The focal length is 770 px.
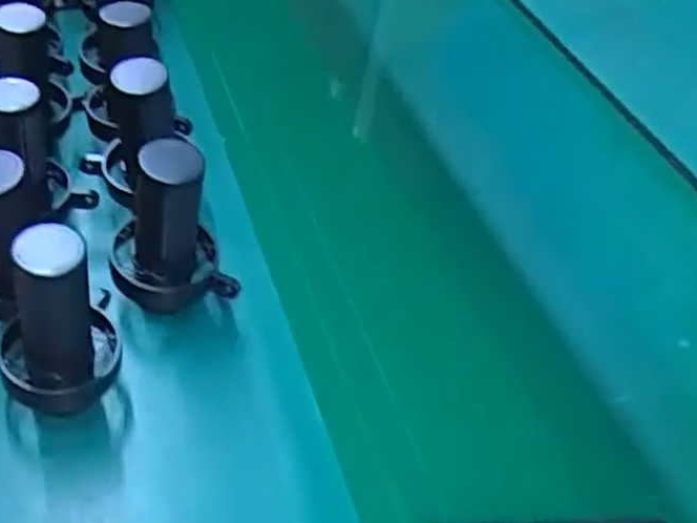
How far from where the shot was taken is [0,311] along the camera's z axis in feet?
2.021

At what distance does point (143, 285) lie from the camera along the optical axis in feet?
2.111

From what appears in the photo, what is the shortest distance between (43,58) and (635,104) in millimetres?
1232

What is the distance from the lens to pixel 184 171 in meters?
0.595

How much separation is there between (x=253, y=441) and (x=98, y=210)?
0.980 feet

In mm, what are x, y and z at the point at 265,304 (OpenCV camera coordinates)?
(-85, 41, 747)

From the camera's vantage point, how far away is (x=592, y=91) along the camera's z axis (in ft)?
5.709

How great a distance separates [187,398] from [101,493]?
0.357ft

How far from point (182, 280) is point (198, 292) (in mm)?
18

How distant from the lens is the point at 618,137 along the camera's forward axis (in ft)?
5.854

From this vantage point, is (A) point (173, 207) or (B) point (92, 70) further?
(B) point (92, 70)

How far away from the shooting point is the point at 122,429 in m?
0.614

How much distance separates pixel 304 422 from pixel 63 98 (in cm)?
45.8

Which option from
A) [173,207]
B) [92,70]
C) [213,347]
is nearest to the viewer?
[173,207]

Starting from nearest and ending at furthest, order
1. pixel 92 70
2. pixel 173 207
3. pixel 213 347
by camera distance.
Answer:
pixel 173 207
pixel 213 347
pixel 92 70

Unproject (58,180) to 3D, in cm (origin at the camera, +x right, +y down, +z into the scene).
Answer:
(-28.9, -8.0, 72.2)

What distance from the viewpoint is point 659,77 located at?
171.5cm

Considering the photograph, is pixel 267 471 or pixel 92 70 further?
pixel 92 70

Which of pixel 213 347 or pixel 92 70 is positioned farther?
pixel 92 70

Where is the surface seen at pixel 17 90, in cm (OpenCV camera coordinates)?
(-29.5, -15.2, 63.7)

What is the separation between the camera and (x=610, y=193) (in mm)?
1866

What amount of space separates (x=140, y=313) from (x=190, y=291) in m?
0.056

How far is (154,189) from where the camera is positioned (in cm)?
58.7
